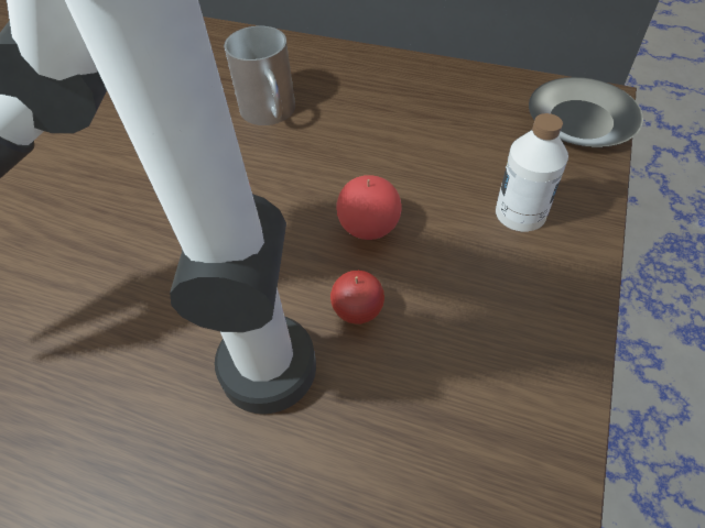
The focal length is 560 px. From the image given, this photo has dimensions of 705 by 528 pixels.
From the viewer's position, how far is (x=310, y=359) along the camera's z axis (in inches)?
22.82

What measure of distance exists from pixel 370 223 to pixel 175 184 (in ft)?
1.15

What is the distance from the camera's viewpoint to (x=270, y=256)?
0.43 metres

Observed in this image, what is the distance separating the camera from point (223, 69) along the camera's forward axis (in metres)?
0.96

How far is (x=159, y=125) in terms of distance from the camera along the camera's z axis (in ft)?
1.01

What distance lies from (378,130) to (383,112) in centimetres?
4.3

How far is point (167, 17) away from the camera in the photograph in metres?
0.27

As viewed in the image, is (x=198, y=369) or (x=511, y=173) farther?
(x=511, y=173)

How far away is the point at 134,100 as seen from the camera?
294 mm

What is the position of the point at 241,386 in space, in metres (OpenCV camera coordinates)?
(-0.112, 0.124, 0.563)

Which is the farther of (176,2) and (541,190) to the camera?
(541,190)

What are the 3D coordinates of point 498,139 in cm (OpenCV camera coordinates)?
(21.6, -18.5, 82.5)

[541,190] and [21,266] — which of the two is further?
[21,266]

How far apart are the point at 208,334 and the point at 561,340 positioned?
398 millimetres

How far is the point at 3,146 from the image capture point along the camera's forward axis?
1.427 feet

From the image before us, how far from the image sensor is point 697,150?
7.064 feet

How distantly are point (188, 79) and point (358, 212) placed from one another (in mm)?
383
